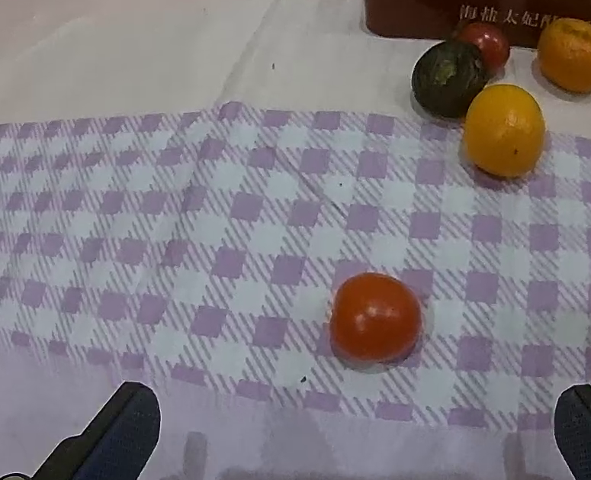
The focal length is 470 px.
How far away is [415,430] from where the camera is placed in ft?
0.49

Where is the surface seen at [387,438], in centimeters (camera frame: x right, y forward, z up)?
(3.0, 14.8, -6.8)

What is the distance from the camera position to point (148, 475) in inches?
6.15

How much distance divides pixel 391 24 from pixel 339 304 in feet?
0.55

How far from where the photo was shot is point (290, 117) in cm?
22.5

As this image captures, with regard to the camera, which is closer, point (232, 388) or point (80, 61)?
point (232, 388)

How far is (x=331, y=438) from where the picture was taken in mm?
152

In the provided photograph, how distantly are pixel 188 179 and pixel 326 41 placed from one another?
0.11m

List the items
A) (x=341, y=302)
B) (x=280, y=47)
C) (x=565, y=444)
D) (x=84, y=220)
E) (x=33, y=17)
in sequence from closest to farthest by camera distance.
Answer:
(x=565, y=444) → (x=341, y=302) → (x=84, y=220) → (x=280, y=47) → (x=33, y=17)

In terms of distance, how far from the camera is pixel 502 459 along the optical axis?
0.447 feet

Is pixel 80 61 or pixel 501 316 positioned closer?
pixel 501 316

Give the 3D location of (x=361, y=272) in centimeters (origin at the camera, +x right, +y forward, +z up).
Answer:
(2.5, 18.0, -1.2)

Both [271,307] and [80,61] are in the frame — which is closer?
[271,307]

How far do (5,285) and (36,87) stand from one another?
0.16 metres

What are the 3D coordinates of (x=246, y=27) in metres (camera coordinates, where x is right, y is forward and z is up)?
(-0.033, 0.272, 0.133)

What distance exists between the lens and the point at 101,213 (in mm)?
218

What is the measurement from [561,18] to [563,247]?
132 mm

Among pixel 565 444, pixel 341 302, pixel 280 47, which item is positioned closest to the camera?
pixel 565 444

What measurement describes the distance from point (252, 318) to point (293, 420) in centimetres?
4.3

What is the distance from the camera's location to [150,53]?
0.911ft

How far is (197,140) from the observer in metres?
0.23

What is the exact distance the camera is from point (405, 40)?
0.24 m
